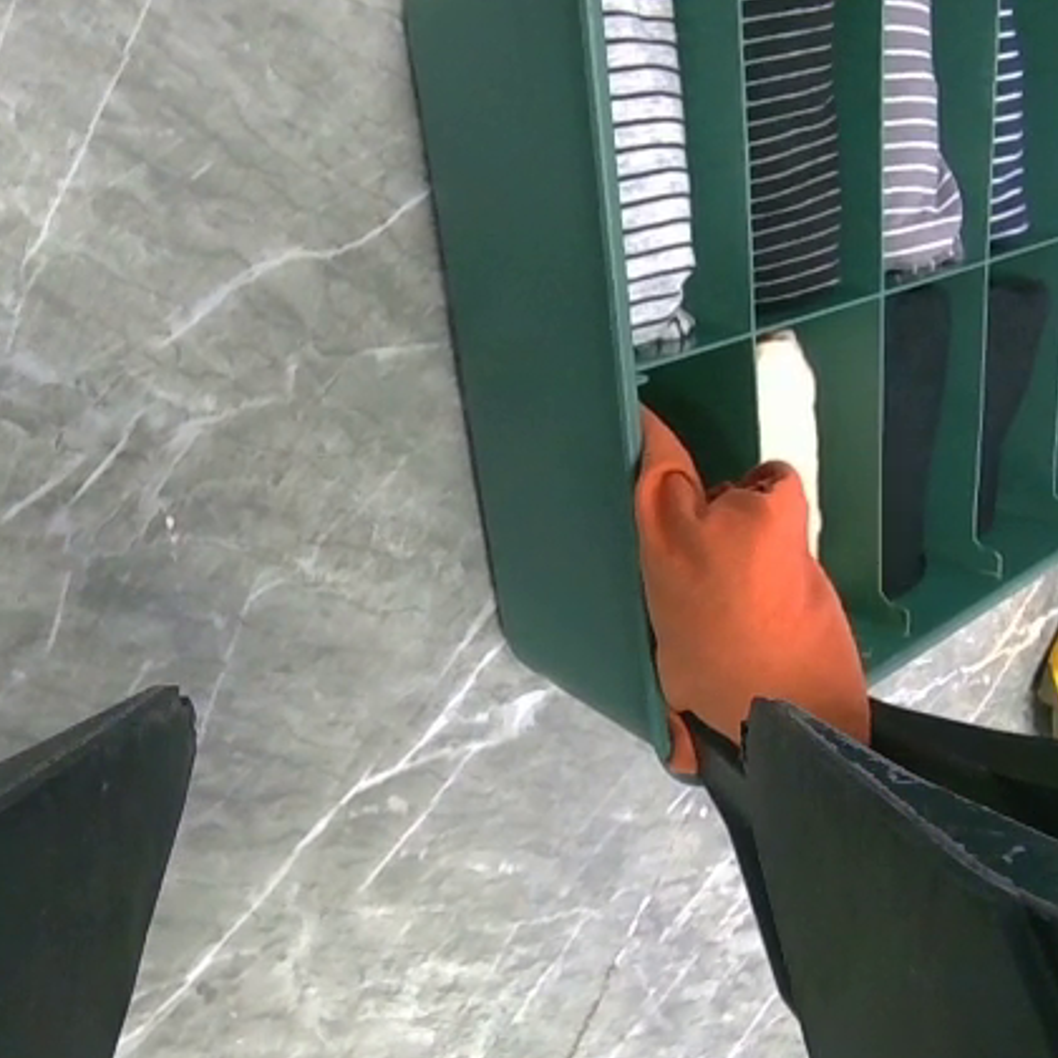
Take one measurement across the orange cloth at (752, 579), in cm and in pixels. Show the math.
True size ≈ 4.1 cm
Edges: (645, 595), (820, 569)
Apparent size = √((820 − 645)² + (595 − 569)²) = 177 px
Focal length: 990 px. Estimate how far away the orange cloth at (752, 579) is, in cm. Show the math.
Depth = focal length × true size / apparent size = 990 × 4.1 / 177 = 22.9 cm
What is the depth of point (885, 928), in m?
0.10
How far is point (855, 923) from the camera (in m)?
0.10
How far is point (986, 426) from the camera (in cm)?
37.8
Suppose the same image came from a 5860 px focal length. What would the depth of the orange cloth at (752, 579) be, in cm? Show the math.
Depth = focal length × true size / apparent size = 5860 × 4.1 / 177 = 135.7 cm
